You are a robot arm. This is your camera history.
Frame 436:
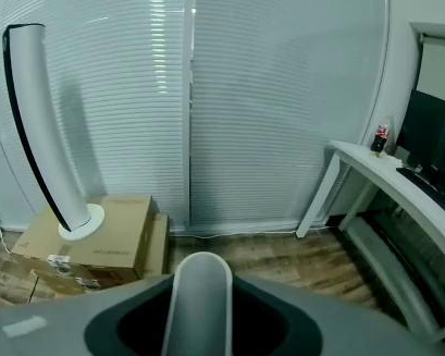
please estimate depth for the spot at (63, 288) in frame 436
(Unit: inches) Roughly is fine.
The picture puts the spot at (63, 288) in frame 436 at a depth of 20 inches.
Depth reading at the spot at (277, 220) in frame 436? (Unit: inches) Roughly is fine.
From the lens, the spot at (277, 220) in frame 436 is about 48 inches away.
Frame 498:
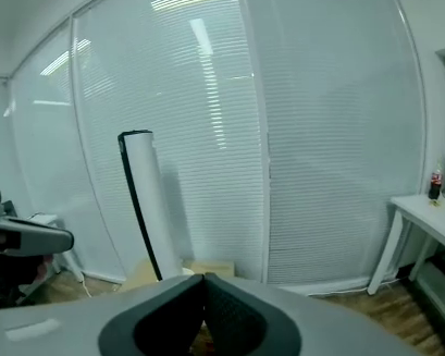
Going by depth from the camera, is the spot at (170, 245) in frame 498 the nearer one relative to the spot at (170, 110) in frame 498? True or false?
true
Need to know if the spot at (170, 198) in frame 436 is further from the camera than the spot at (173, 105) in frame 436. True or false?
true
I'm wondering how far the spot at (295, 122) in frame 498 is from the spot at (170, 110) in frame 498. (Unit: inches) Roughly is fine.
Measured in 3D, the distance from the spot at (170, 110) in frame 498 to the spot at (295, 122) in frame 498 is 26 inches.
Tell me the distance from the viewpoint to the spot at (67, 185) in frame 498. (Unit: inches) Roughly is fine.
In camera coordinates, the spot at (67, 185) in frame 498 has a depth of 39 inches.
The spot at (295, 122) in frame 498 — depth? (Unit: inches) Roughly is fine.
The distance from the camera to the spot at (295, 122) in frame 498 comes out to 32 inches.
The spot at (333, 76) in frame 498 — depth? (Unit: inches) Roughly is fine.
Seen from the camera, the spot at (333, 76) in frame 498 lies at a depth of 29 inches.
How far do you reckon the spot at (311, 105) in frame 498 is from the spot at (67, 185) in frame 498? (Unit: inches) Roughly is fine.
The straight-line distance between the spot at (311, 105) in frame 498 and the spot at (67, 185) in frame 498 is 69 inches.
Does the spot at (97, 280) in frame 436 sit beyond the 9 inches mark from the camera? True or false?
true
